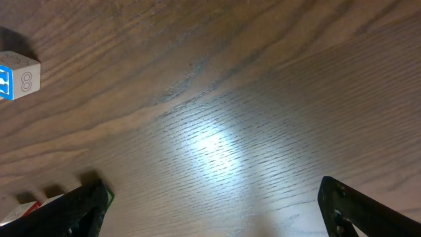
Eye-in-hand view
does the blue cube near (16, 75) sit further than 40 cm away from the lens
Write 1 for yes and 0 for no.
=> 0
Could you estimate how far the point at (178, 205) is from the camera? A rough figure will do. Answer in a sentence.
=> The camera is 27 cm from the point at (178, 205).
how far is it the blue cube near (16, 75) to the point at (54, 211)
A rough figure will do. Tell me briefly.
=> Around 17 cm, point to point.
